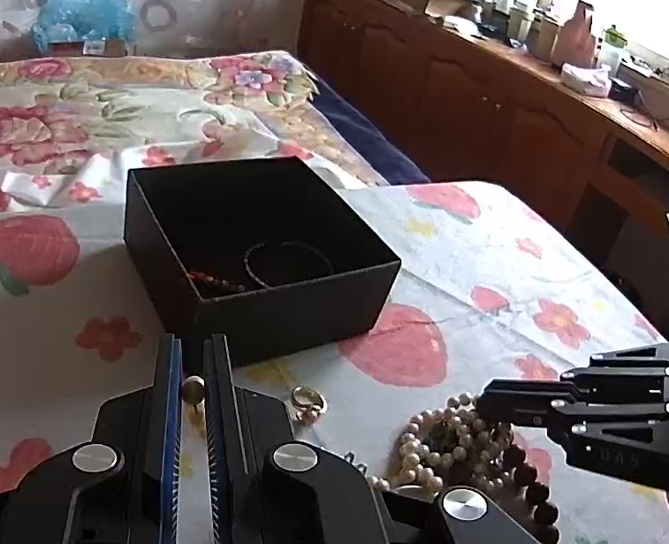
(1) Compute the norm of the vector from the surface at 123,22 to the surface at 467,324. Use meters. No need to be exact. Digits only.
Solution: 1.9
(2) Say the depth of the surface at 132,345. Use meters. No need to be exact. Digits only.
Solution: 0.3
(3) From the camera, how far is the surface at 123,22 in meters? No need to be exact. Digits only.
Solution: 1.8
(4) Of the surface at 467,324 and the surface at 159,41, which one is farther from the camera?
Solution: surface at 159,41
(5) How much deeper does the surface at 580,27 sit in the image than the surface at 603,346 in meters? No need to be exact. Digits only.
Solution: 1.1
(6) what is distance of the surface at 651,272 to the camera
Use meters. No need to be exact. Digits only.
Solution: 1.6
